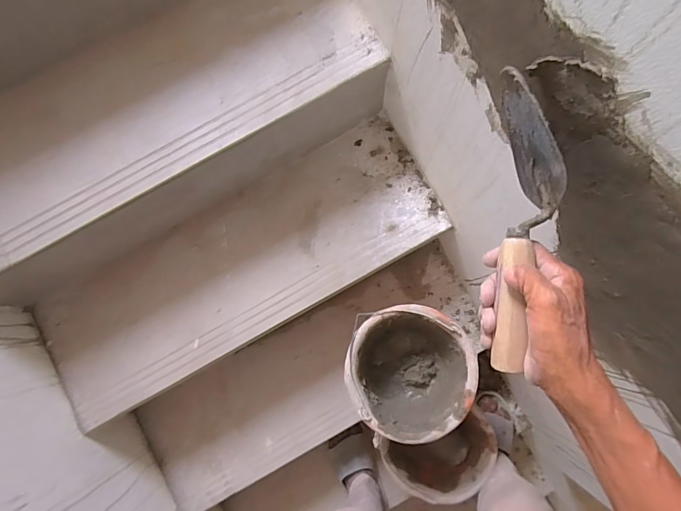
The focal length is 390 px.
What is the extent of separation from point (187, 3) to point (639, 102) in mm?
663

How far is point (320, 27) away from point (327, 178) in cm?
27.1

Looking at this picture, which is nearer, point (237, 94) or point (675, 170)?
point (675, 170)

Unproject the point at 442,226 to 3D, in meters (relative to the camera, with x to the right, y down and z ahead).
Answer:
(0.206, -0.059, 0.795)

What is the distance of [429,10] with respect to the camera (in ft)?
1.585

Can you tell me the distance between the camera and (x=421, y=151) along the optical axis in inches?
29.53

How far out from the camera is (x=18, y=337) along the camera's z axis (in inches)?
29.12

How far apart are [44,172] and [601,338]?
2.885ft

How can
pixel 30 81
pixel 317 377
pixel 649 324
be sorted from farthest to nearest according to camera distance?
1. pixel 317 377
2. pixel 30 81
3. pixel 649 324

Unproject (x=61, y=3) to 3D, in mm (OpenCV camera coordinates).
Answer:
(-421, -379, 594)

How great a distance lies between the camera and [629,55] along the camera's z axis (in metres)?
0.276

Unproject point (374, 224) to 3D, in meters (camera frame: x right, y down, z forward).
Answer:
(0.069, -0.063, 0.802)

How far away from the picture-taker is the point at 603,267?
42.9 cm

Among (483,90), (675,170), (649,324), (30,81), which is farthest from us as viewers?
(30,81)

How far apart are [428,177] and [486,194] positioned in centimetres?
20.2

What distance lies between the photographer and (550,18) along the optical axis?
321 millimetres

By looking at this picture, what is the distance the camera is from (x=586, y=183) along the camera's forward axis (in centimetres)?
38.0

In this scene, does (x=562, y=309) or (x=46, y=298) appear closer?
(x=562, y=309)

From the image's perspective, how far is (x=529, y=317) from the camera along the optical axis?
33.5 cm

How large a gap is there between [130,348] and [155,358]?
0.052 m

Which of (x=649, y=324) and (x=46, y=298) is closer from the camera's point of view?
(x=649, y=324)

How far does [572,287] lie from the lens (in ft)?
1.102

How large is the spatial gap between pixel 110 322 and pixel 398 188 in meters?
0.631
